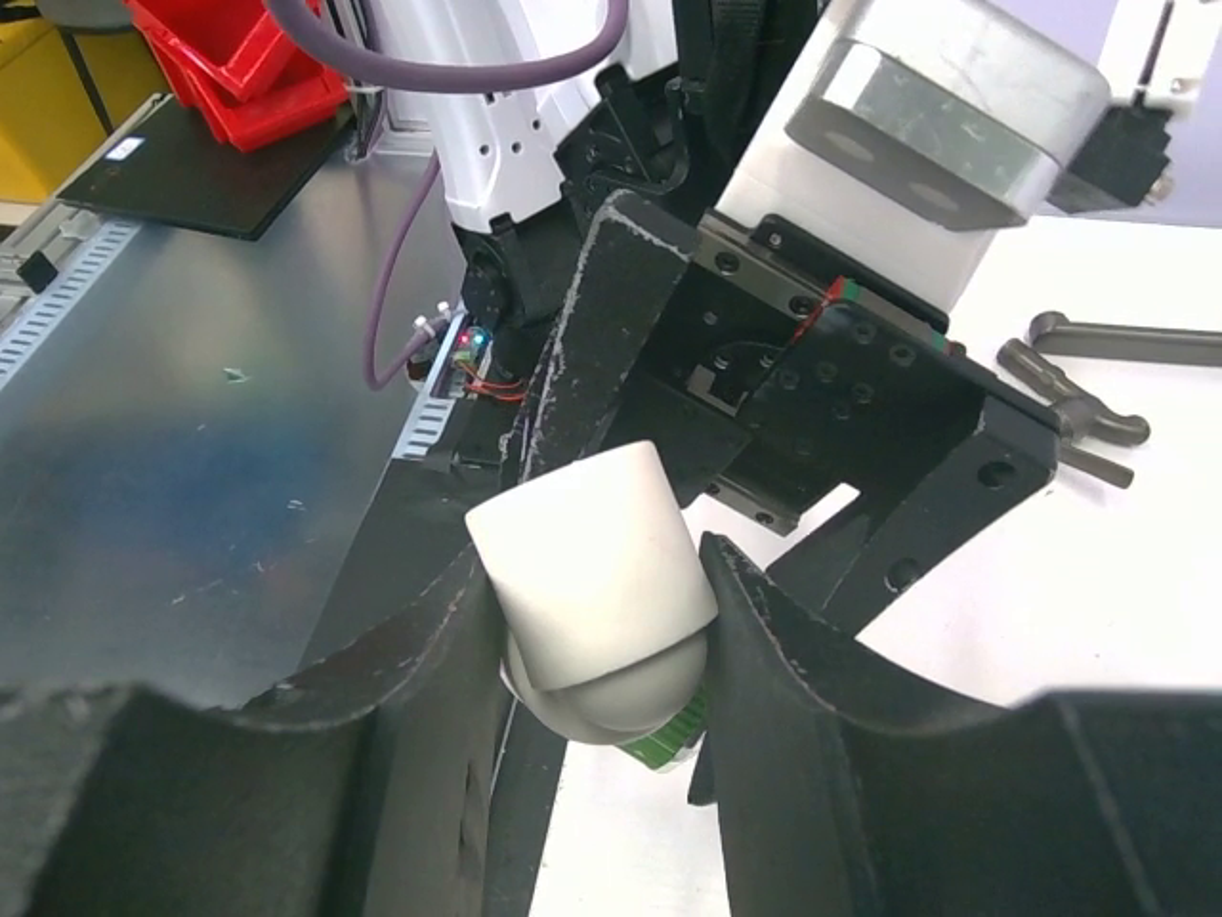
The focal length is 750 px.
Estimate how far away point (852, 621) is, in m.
0.18
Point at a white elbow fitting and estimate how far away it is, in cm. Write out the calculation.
Pixel: (587, 553)
Edge pixels: (547, 476), (648, 734)
Apparent size = sqrt((648 - 547)^2 + (734 - 476)^2) = 277 px
Real size ≈ 4.6 cm
Depth = focal length * real size / apparent size = 750 * 4.6 / 277 = 12.5 cm
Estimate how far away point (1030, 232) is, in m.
0.62
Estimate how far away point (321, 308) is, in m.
0.61
